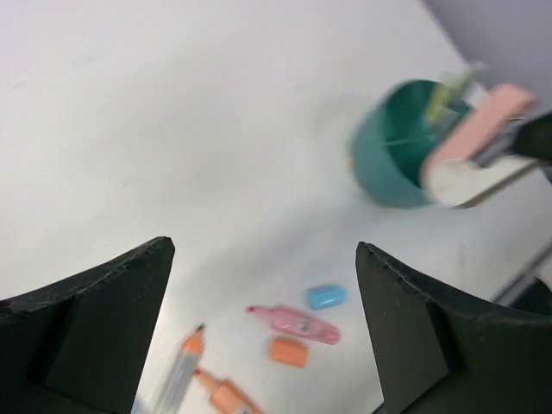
How much reach is still needed along the approach axis to get level with the light blue highlighter at [332, 295]?
9.7 centimeters
Does the orange cap at [286, 351] appear on the left or right relative to the tool tip?
Right
How far in front of the end effector tip, along its axis, is the orange cap at [286, 351]?
3.6 centimeters
In this wrist-cam shot, is the orange highlighter at [181, 374] right of the fingers? Write 1 for yes and 0 for no.
0
